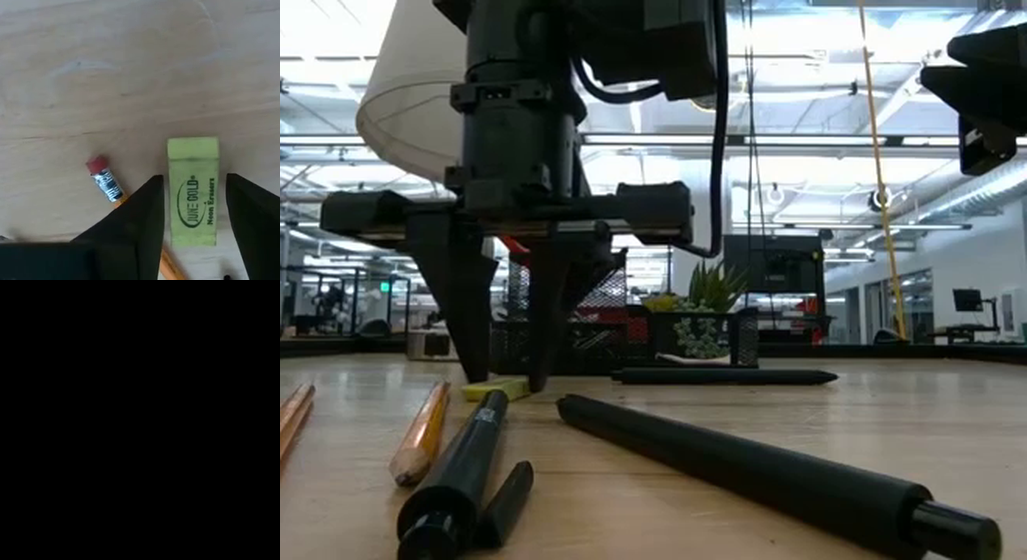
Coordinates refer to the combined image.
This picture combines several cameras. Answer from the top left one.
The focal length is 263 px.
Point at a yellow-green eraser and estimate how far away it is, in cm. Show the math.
Position in the image: (193, 200)
Edges: (170, 192), (218, 192)
Span in the image = 218 - 170 = 48 px
True span ~ 1.8 cm
Distance from the camera = focal length * true span / span in the image = 263 * 1.8 / 48 = 9.9 cm
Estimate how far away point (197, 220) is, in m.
0.10
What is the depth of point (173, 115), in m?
0.10
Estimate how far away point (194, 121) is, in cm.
9.7
